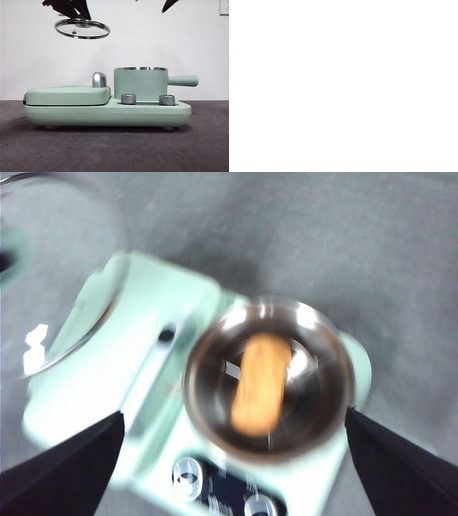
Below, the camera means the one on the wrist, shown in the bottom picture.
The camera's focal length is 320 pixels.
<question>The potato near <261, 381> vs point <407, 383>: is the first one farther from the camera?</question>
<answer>No.</answer>
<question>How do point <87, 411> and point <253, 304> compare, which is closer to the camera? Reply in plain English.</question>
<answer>I'd say point <253, 304>.</answer>
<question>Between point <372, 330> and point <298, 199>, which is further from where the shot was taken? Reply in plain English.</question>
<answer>Point <298, 199>, it's more distant.</answer>
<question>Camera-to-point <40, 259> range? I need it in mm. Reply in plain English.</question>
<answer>Point <40, 259> sits about 535 mm away.</answer>
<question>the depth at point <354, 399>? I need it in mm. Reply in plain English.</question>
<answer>About 267 mm.</answer>
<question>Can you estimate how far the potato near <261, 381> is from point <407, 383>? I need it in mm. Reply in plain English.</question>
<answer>Approximately 214 mm.</answer>
